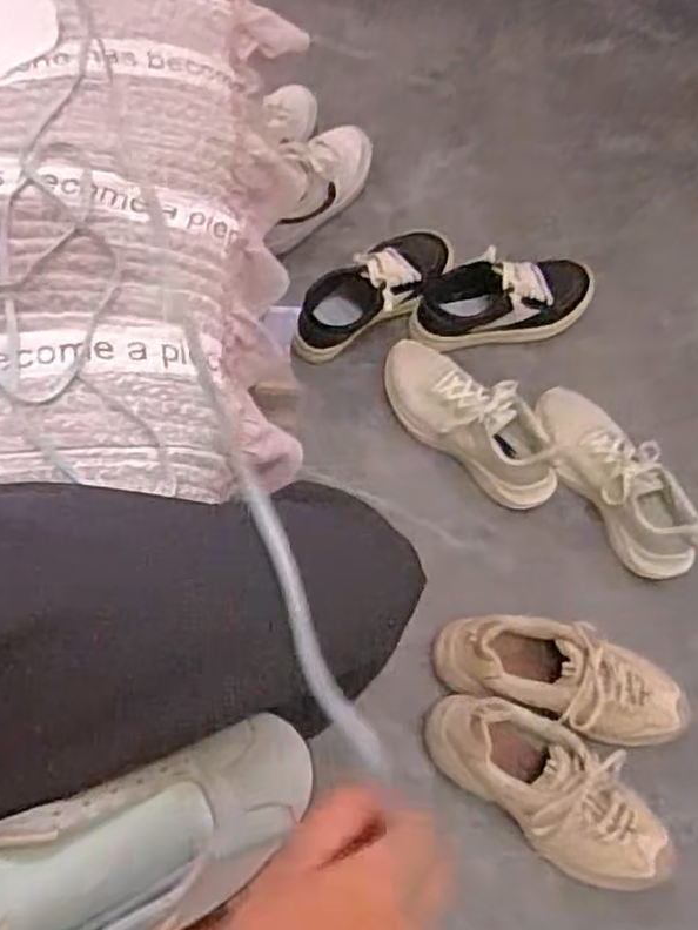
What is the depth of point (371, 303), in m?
0.978
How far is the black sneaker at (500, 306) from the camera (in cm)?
103.9
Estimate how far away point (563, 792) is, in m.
0.749
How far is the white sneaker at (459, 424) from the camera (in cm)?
95.4
